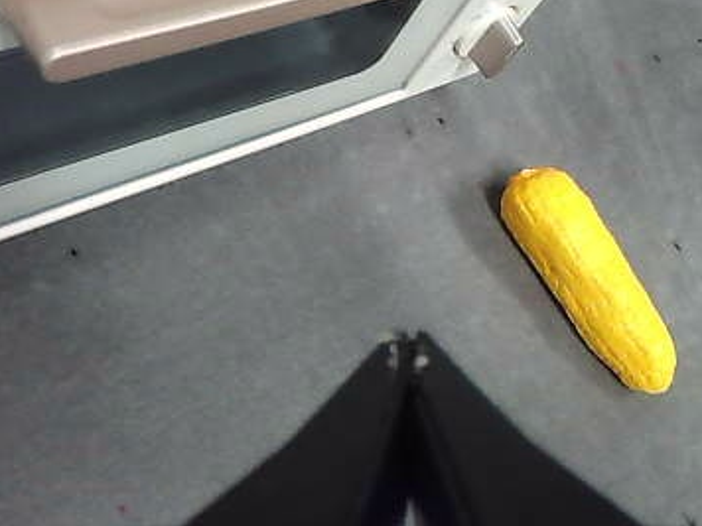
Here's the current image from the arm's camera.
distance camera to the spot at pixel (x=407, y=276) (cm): 46.1
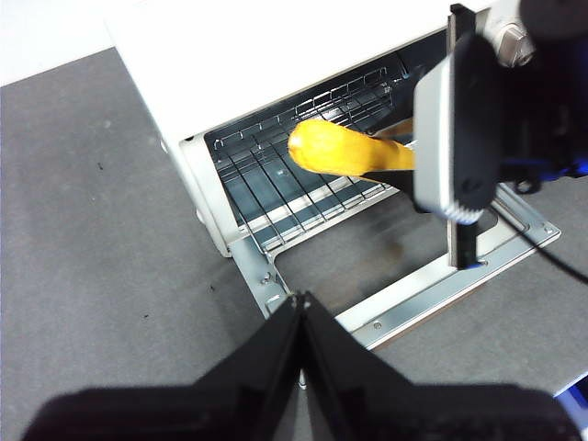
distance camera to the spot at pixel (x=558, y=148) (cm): 20.9
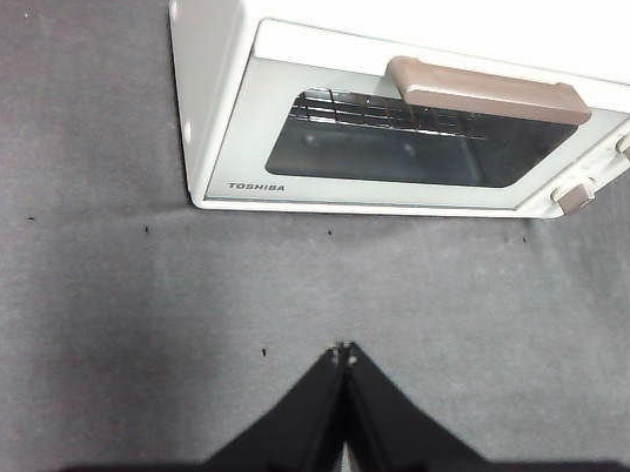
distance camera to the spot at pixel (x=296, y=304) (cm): 41.2
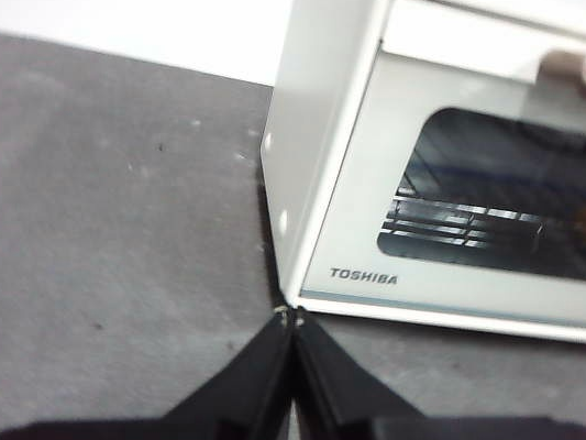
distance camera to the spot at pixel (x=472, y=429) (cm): 5.5
